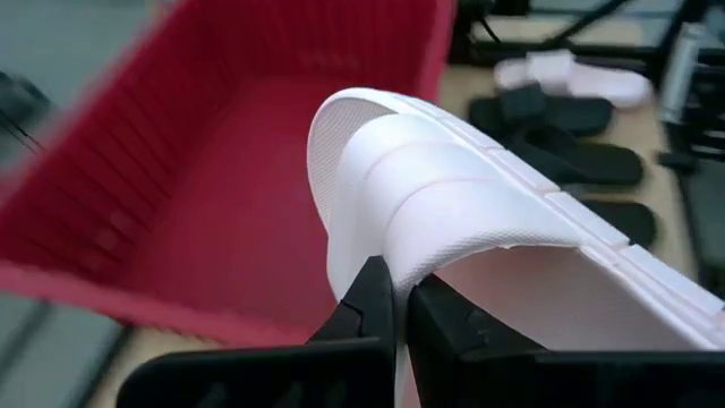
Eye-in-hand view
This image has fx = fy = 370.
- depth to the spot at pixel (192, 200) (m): 0.611
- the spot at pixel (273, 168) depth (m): 0.636
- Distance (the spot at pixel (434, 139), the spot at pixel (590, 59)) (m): 0.756
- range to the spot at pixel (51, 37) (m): 2.771
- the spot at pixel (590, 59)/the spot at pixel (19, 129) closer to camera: spot at pixel (590, 59)
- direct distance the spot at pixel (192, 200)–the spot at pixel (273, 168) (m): 0.144
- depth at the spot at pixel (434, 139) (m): 0.126
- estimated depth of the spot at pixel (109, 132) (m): 0.476
